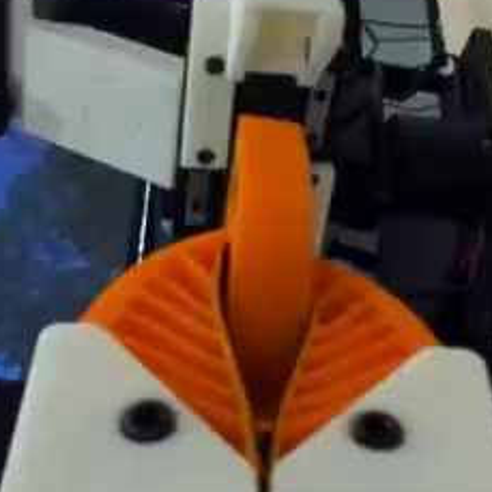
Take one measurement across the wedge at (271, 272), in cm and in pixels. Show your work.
True size ≈ 2.0 cm
Endpoints: (224, 272), (314, 272)
Apparent size = 314 − 224 = 90 px
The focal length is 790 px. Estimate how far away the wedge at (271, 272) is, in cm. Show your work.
Distance from the camera = focal length × true size ÷ apparent size = 790 × 2.0 ÷ 90 = 17.6 cm
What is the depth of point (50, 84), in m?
0.365
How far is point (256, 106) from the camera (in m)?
0.305
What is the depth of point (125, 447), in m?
0.134
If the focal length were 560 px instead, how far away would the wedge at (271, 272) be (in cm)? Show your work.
Distance from the camera = focal length × true size ÷ apparent size = 560 × 2.0 ÷ 90 = 12.4 cm
